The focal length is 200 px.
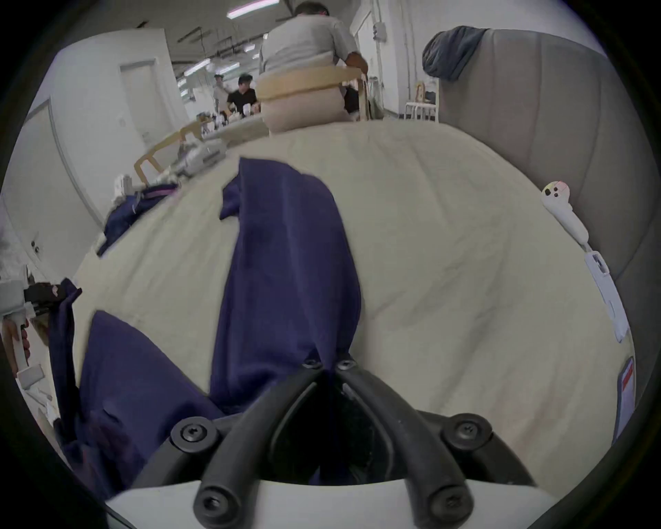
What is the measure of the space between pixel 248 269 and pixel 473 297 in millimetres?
204

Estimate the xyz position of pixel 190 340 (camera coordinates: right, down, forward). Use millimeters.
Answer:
(-139, 74, 153)

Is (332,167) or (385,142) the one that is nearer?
(332,167)

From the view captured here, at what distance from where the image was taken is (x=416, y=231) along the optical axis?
0.196 meters

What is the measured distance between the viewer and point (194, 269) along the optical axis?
21.3cm

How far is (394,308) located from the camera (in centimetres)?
14.9

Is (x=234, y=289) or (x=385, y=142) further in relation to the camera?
(x=385, y=142)

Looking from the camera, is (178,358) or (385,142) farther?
(385,142)

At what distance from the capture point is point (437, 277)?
159 mm

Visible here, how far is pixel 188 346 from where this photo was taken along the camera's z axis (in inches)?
5.88

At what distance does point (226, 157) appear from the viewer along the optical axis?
0.552 metres

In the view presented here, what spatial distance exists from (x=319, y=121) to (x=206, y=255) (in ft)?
2.922

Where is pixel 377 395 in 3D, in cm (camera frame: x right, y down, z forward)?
(1.9, 5.3, 6.7)

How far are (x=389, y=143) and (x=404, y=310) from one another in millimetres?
405

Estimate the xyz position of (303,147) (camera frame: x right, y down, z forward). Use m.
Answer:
(-0.069, -0.297, 0.434)

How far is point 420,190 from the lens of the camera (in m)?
0.245

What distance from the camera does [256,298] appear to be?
154mm

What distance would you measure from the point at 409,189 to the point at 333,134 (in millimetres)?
381

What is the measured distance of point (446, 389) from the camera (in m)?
0.103

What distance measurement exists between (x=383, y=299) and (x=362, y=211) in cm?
11.9

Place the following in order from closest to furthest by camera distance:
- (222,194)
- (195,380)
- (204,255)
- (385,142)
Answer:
1. (195,380)
2. (204,255)
3. (222,194)
4. (385,142)

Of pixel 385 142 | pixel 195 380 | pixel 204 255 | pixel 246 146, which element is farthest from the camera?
pixel 246 146

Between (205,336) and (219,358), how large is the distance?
0.141 feet
